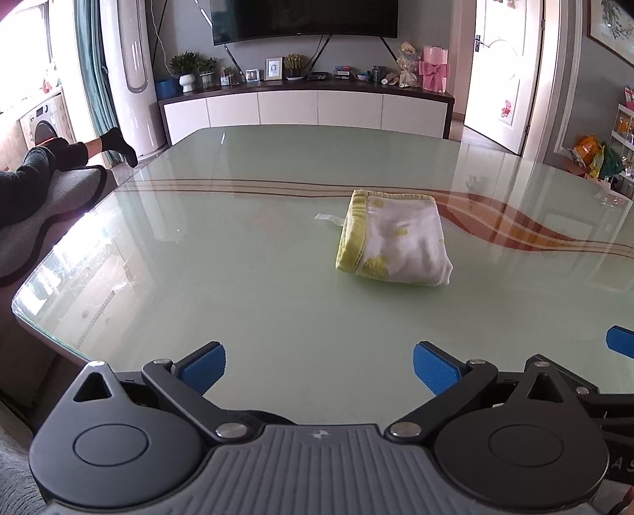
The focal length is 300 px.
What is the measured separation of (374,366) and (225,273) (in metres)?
0.203

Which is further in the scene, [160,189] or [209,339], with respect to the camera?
[160,189]

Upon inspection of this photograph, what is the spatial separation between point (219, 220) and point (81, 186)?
75.9 cm

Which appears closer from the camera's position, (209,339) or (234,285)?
(209,339)

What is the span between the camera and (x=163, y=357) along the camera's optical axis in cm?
25.9

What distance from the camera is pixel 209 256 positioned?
0.367 metres

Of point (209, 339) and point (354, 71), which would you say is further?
point (354, 71)

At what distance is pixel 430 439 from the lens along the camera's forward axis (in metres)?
0.059

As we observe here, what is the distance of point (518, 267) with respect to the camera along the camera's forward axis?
1.144 ft

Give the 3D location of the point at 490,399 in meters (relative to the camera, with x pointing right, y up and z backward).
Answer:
(0.053, -0.039, -0.077)

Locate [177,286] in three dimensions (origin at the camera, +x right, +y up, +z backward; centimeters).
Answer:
(-17.4, -1.2, -33.0)

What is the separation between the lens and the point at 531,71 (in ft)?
4.715

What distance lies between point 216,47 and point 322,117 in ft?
3.438

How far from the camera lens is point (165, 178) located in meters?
0.560

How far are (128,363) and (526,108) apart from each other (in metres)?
2.673

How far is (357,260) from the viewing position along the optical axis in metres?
0.300

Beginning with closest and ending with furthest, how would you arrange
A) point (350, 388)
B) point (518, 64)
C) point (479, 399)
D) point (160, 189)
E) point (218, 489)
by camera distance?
point (218, 489) → point (479, 399) → point (350, 388) → point (160, 189) → point (518, 64)

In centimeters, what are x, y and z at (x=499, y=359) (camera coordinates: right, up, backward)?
(18.0, -8.4, -25.4)

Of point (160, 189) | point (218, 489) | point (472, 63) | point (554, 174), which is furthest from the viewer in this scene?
point (472, 63)

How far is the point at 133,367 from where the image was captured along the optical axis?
0.248 meters

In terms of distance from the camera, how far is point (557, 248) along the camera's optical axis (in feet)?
1.250

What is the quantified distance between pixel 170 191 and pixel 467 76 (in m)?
2.863

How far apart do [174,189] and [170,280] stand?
10.83 inches
